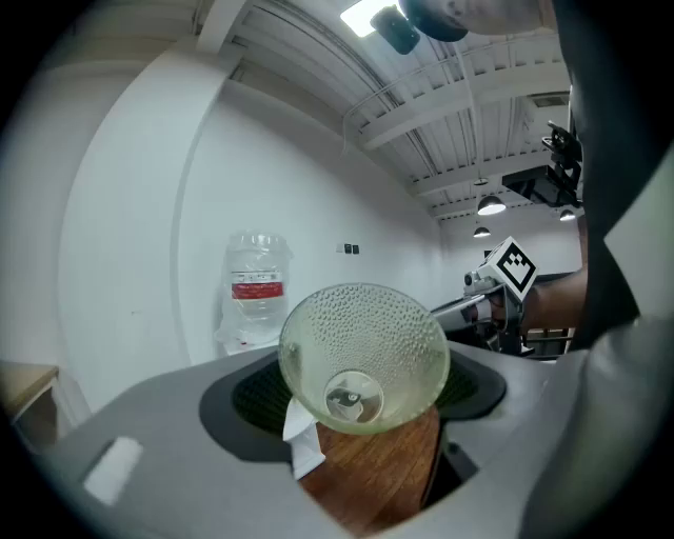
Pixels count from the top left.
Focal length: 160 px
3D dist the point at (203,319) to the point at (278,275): 49.5 cm.
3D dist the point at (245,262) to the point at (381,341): 58.8 cm.
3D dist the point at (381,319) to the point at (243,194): 117.2 cm.
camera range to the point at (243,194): 91.3 cm.
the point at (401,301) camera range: 9.8 cm.
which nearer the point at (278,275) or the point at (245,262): The point at (245,262).
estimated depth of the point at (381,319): 9.9 cm.
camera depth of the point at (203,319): 65.0 cm.
